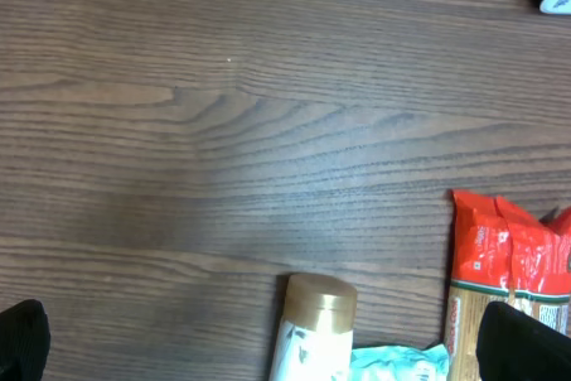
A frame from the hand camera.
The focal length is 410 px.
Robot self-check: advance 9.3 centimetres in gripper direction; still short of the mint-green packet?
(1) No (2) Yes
(2) Yes
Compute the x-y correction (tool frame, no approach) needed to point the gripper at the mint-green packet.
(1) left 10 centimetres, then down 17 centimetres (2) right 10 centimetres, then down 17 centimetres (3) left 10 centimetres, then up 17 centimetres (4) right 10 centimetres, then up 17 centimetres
(2) right 10 centimetres, then down 17 centimetres
